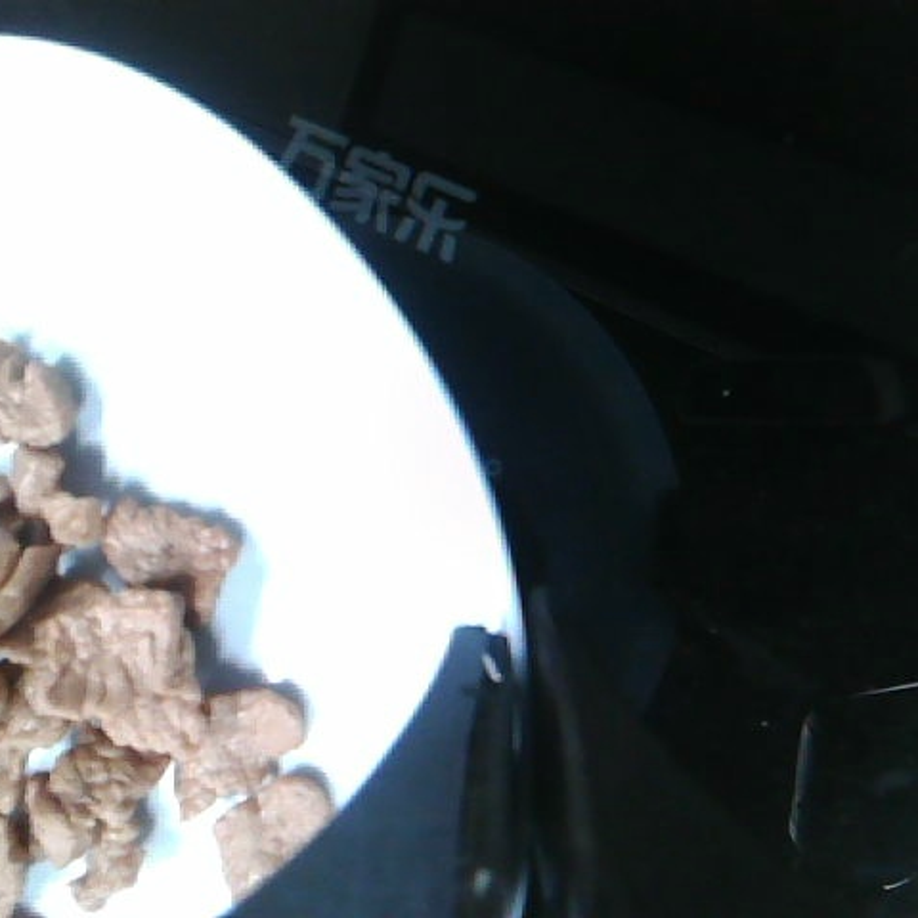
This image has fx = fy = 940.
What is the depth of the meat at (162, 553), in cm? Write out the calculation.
Real span: about 2.0 cm
Endpoints: (106, 529), (222, 579)
Span in pixels = sqrt((222 - 106)^2 + (579 - 529)^2) = 126 px
Distance = focal length * real span / span in pixels = 940 * 2.0 / 126 = 14.9 cm
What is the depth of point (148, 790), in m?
0.144
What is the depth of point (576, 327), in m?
0.180
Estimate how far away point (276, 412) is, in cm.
13.3
